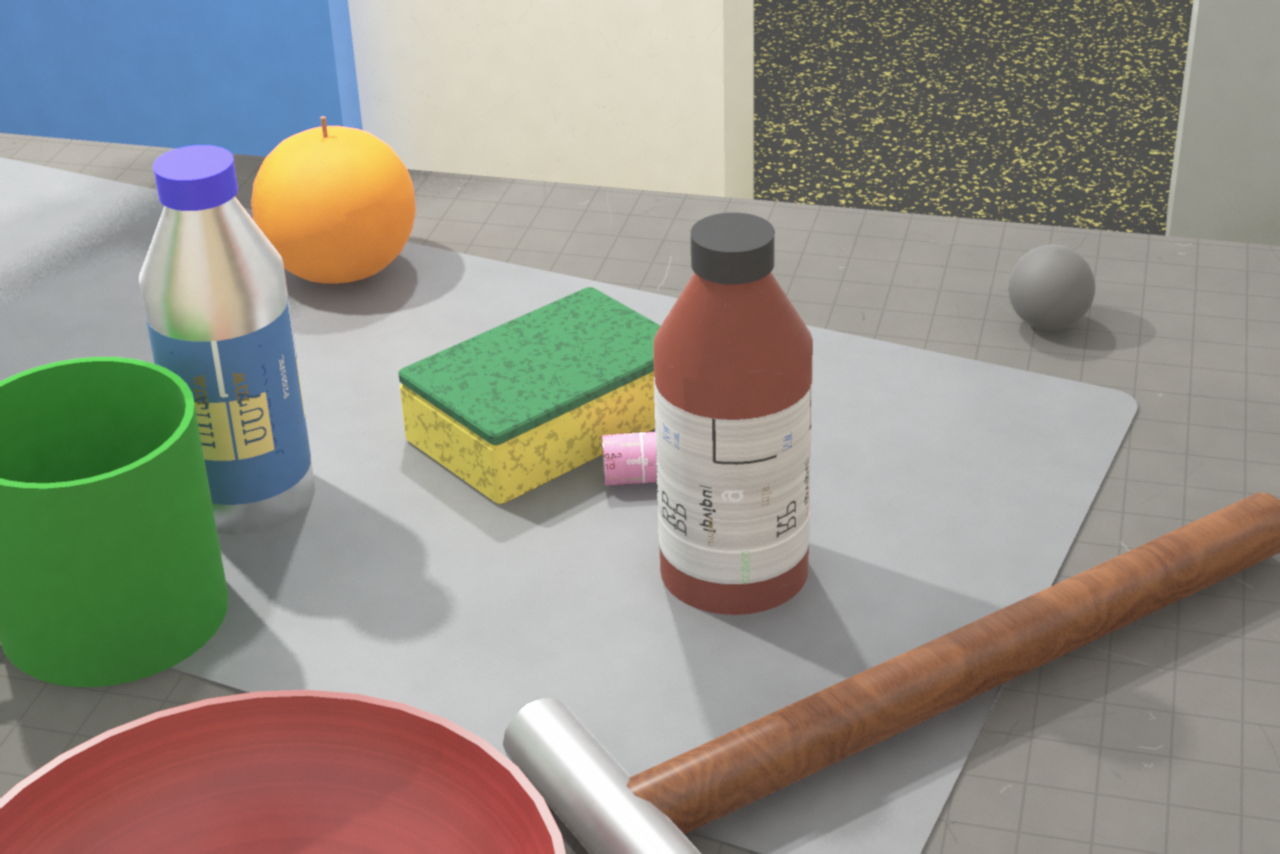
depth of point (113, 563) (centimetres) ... 73
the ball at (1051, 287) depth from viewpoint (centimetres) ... 93
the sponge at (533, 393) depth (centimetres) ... 85
